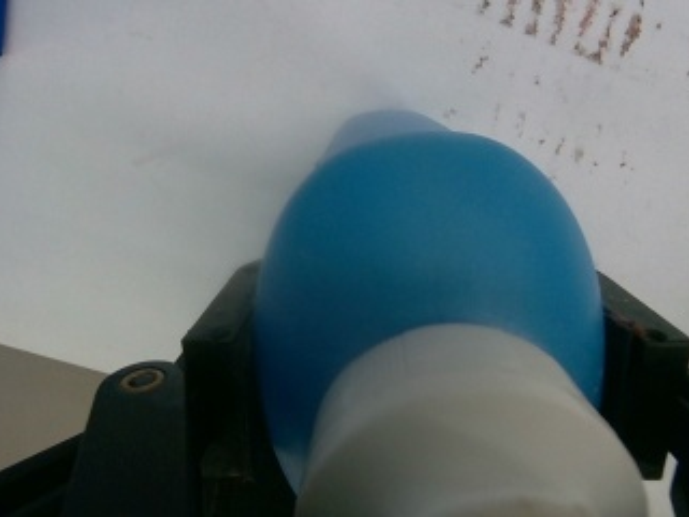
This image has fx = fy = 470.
What's the depth of the white cap at (461, 442) in this frame? (in meters) Number only.
0.048
Is the separation between point (153, 259) and the camera under 0.6 m?
yes
Under 0.1 m from the camera, point (405, 313)?
yes
What's the depth of point (26, 248) in this frame? (in meters) Number only.
0.234
Distance of point (128, 46) from the lens? (in meters) Number only.
0.204
Point (494, 72): more than 0.3 m from the lens or not?
no
Can you tell how far point (61, 395) is from the camera? (in meters) Number only.
0.263
Give me the direct distance from the white cap at (461, 442) to point (26, 248). (in meters) Number only.
0.251
